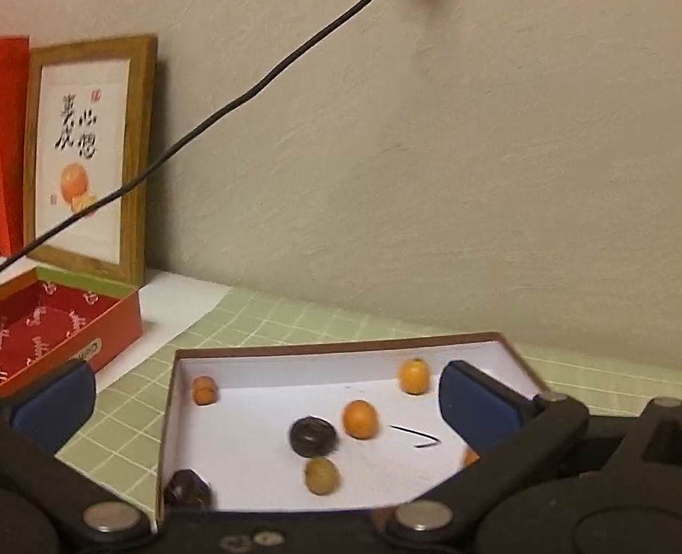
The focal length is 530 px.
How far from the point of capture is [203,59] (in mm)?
637

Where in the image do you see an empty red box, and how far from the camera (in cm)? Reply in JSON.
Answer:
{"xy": [28, 327], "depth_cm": 56.4}

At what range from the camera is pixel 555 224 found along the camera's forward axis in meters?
0.575

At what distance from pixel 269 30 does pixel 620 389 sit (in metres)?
0.588

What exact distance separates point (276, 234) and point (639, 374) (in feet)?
1.624

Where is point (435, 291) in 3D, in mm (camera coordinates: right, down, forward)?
(118, 19, 651)

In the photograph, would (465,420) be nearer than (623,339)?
Yes

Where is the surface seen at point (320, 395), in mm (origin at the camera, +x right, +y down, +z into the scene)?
(-19, 115, 506)

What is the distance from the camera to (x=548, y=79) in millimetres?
521

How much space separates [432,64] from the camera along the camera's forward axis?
1.820 feet

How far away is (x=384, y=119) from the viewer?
0.596 meters

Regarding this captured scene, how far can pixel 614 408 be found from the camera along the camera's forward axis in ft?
1.621

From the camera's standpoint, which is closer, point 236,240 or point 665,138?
point 665,138

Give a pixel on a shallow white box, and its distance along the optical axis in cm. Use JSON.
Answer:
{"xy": [283, 367], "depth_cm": 50.5}

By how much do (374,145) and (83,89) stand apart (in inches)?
16.60

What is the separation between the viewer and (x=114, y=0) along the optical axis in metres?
0.645

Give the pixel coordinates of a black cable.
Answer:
[212, 121]

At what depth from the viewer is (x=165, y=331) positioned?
1.961ft

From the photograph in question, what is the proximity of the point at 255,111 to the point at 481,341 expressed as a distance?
1.275 feet

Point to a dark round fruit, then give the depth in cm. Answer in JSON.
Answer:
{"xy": [312, 437], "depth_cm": 41.7}

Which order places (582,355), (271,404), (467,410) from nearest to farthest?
(467,410) < (271,404) < (582,355)
